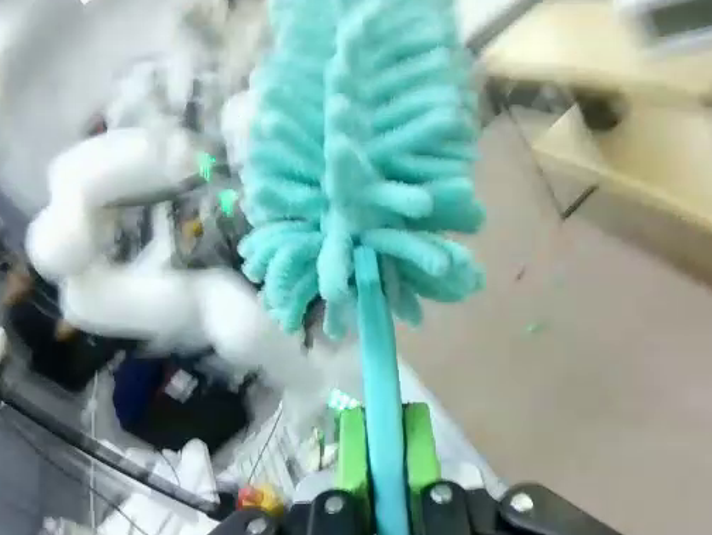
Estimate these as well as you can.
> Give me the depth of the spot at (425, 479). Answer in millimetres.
~122 millimetres.
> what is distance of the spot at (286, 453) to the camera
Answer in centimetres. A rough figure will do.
~107 centimetres.
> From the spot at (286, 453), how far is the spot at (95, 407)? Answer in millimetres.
~3470 millimetres.
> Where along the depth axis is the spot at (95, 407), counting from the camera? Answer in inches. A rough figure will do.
~149 inches.
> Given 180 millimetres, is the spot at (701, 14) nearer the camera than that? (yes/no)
No.
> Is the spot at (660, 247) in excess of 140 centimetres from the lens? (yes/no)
No.
